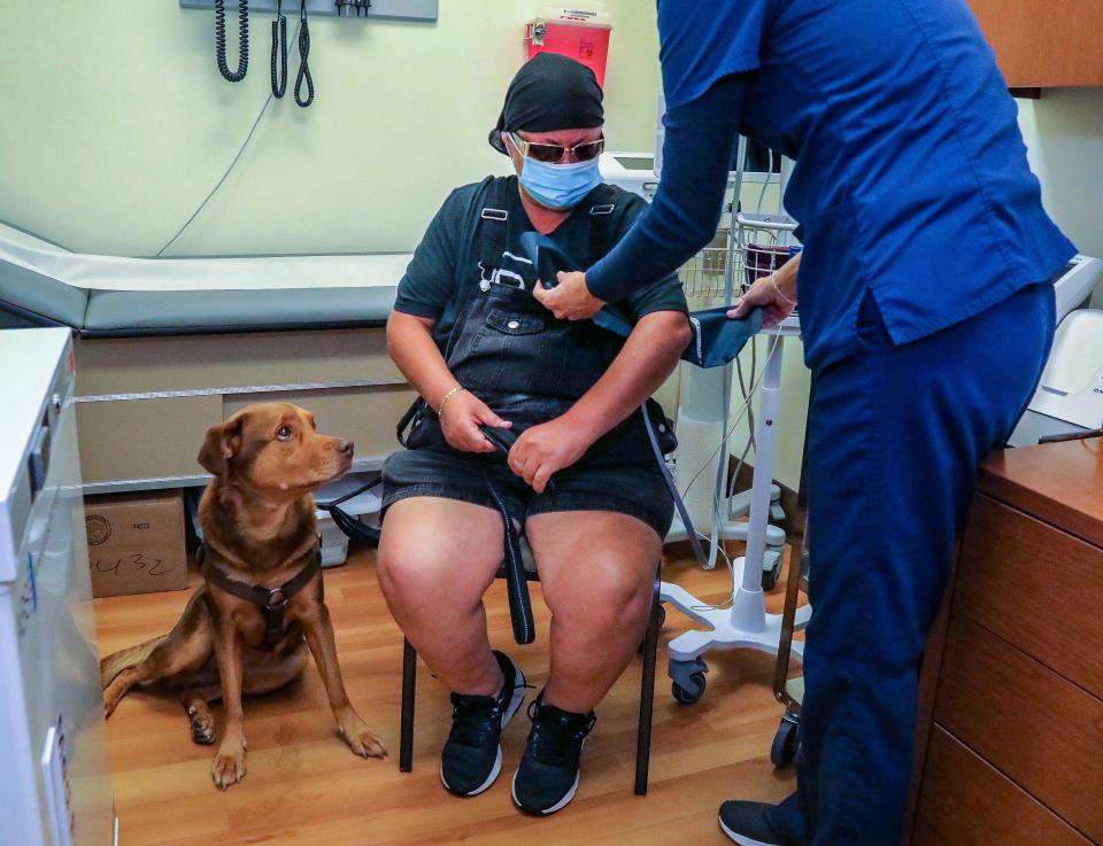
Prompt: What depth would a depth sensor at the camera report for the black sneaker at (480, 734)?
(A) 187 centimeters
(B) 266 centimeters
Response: (B)

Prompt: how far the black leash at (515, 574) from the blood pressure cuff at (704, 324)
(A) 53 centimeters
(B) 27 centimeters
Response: (A)

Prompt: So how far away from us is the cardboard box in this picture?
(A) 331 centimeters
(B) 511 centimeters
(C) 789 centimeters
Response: (A)

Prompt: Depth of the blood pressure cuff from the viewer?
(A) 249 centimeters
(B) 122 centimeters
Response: (A)

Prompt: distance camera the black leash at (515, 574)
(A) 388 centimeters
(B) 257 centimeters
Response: (B)

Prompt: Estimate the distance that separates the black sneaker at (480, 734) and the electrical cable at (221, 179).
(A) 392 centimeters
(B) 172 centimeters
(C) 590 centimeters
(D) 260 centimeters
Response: (B)

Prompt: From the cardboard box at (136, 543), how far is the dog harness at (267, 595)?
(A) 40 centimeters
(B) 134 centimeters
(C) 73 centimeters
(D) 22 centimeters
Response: (C)

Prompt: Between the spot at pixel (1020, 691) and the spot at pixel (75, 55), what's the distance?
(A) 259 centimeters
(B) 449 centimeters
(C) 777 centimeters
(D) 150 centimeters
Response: (A)

